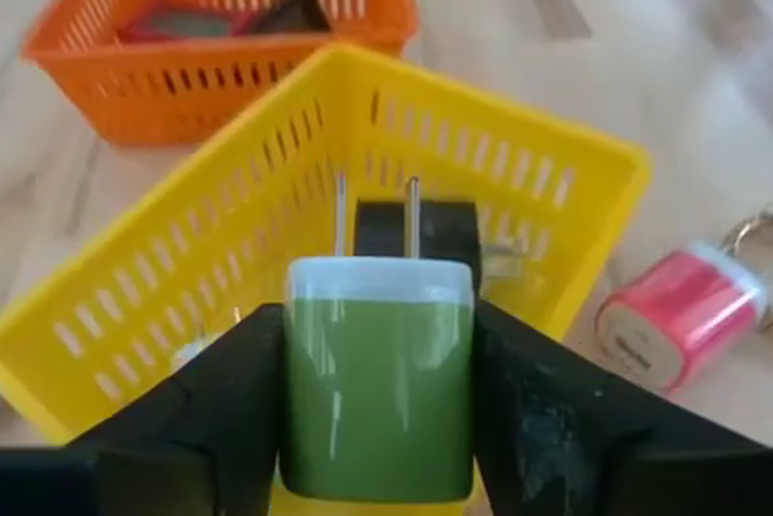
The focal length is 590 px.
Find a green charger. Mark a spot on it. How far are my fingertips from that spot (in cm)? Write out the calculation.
Where the fingertips would meet: pixel (375, 329), depth: about 11.0 cm
Green charger: pixel (379, 308), depth: about 8.8 cm
Forward = object depth - fingertip depth = 8.8 - 11.0 = -2.2 cm
Right of the fingertips: about -0.1 cm
Down from the fingertips: about -0.7 cm
Total distance = sqrt(forward^2 + right^2 + down^2) = sqrt((-2.2)^2 + (-0.1)^2 + (-0.7)^2) = 2.3 cm
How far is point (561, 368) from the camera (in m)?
0.076
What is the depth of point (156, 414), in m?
0.064
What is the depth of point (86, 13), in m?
0.274
